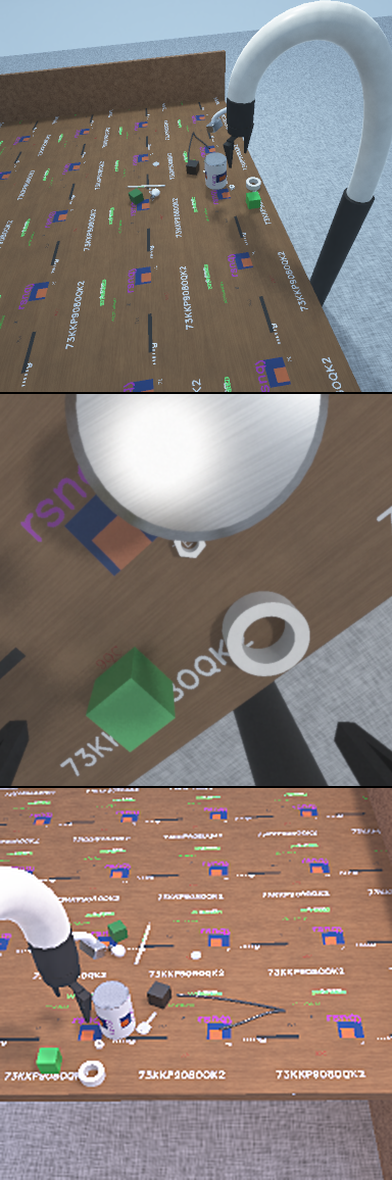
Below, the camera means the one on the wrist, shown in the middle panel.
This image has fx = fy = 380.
Prompt: Checking: how far is the spot at [312, 396] from my camera right now? Answer in a sentence.
Response: I'd estimate 10.6 centimeters.

Prompt: I wonder if the spot at [213, 764] is further away from the camera than the nut at [191, 551]. Return a boolean.
Response: True

Prompt: What is the depth value of the block at [132, 700]? Tell me briefly.
Response: 21.8 centimeters or so.

